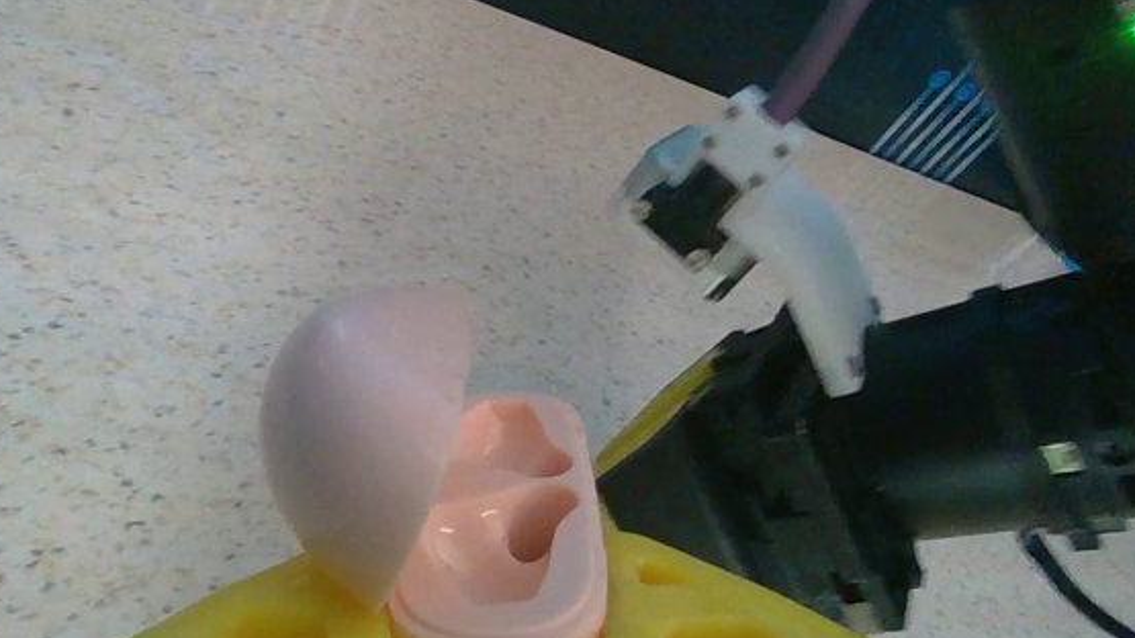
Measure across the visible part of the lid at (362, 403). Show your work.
Actual size ≈ 2.6 cm
Edge pixels: (329, 572), (386, 289)
Size in the image = sqrt((386 - 329)^2 + (572 - 289)^2) = 289 px
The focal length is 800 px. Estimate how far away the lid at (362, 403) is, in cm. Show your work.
Distance = focal length * actual size / size in the image = 800 * 2.6 / 289 = 7.2 cm
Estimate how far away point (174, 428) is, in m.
0.254
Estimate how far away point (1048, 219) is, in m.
0.160
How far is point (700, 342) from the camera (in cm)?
41.7
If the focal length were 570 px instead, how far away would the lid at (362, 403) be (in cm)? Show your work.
Distance = focal length * actual size / size in the image = 570 * 2.6 / 289 = 5.1 cm
